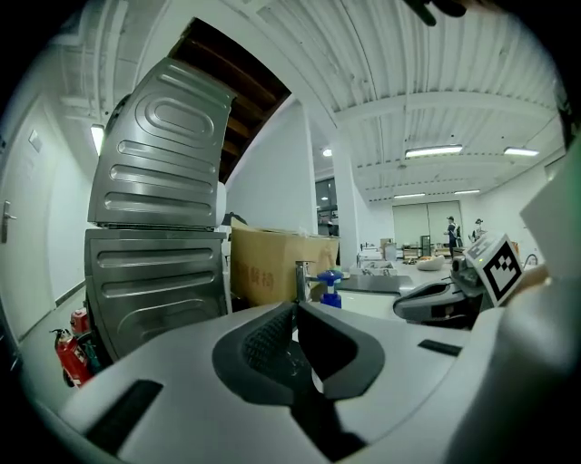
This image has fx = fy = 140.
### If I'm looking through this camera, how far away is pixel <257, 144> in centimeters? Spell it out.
One hundred sixty centimetres.

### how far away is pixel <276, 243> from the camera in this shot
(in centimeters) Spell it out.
Sixty-two centimetres.

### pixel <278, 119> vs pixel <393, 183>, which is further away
Pixel <393, 183>.

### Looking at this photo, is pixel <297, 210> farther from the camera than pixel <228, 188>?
No.

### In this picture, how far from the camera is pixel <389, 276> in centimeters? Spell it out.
Seventy-three centimetres.

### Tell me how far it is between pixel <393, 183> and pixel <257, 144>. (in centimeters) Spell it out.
Four hundred thirty-six centimetres.

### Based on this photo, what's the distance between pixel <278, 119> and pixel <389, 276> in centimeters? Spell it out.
Two hundred two centimetres.

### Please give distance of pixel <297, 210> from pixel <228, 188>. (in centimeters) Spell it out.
One hundred twenty-nine centimetres.

